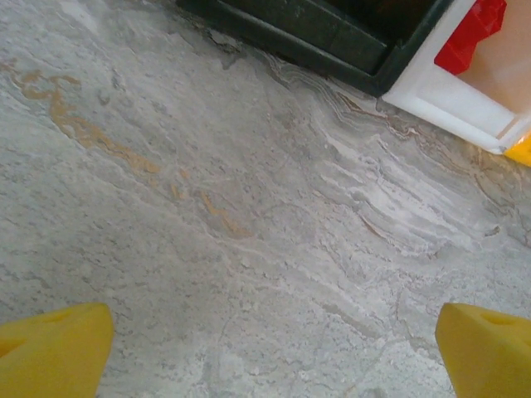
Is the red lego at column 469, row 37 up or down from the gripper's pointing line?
Up
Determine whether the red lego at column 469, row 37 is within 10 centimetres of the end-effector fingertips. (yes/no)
No
